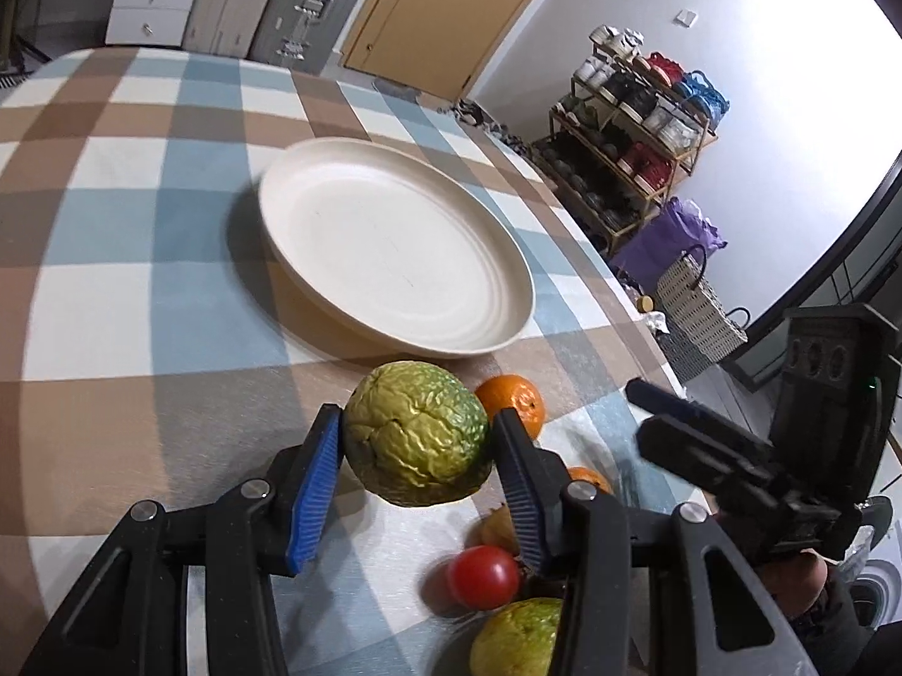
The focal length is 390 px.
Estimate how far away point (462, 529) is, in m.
0.16
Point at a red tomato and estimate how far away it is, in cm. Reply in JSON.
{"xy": [483, 577], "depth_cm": 12.5}
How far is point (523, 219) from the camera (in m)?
0.42
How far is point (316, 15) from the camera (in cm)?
121.7
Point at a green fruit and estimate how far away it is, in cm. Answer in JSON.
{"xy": [416, 429], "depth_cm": 10.5}
